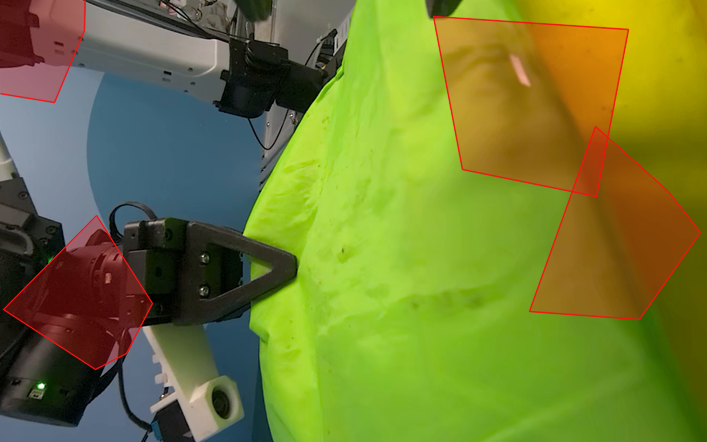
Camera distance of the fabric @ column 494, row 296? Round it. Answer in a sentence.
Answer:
That's 11 cm.
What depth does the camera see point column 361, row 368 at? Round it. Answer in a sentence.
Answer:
Point column 361, row 368 sits about 15 cm away.
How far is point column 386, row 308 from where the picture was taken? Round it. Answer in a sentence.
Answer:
It's 14 cm away.
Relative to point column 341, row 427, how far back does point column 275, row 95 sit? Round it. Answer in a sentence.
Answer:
Point column 275, row 95 is 34 cm farther back.
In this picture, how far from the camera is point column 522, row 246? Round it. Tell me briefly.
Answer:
10 cm, roughly.
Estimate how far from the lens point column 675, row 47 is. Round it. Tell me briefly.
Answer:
Roughly 11 cm from the viewpoint.
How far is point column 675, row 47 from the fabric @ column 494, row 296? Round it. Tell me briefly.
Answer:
About 9 cm apart.
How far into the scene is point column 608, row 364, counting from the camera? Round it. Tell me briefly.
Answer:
About 8 cm.
